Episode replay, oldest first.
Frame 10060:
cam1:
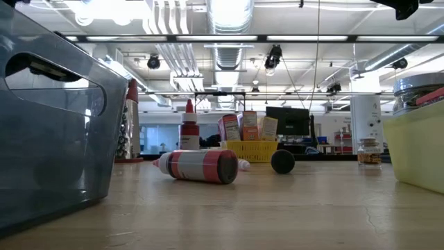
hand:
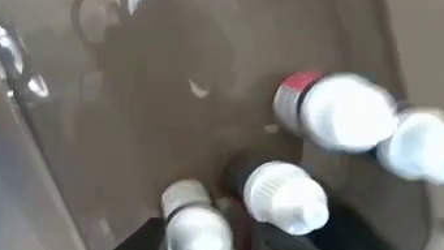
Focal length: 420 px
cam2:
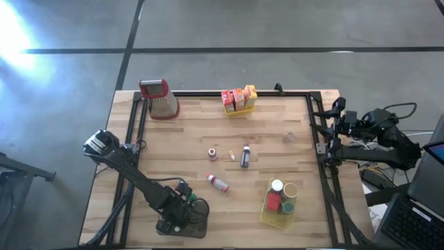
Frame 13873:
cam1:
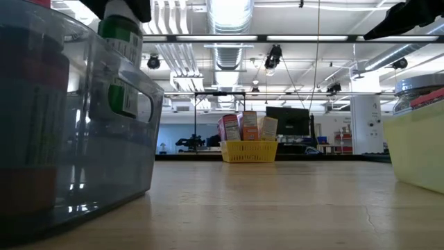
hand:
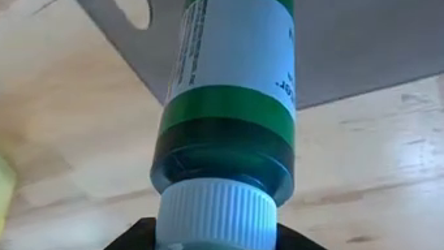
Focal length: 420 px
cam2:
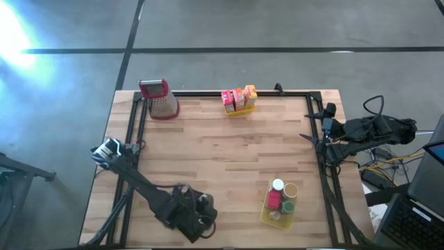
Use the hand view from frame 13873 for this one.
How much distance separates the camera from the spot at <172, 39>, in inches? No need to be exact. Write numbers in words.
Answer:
nine inches
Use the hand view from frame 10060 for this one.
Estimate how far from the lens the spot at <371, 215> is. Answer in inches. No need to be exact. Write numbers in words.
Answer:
six inches
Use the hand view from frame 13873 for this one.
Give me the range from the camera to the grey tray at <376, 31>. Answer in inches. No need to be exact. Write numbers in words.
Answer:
nine inches
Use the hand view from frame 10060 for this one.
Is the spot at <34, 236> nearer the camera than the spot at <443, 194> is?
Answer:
yes
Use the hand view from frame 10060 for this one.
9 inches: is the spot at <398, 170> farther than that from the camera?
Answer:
no
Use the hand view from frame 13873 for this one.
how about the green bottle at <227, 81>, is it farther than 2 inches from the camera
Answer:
yes
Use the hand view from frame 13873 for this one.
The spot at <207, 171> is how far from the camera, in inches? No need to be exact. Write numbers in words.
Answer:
four inches
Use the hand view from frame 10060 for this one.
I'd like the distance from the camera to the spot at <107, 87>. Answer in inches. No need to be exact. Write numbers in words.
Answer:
five inches
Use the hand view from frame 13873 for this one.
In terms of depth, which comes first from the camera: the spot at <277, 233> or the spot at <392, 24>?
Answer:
the spot at <277, 233>
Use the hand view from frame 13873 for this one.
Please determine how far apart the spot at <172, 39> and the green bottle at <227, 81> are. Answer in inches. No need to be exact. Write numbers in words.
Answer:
six inches
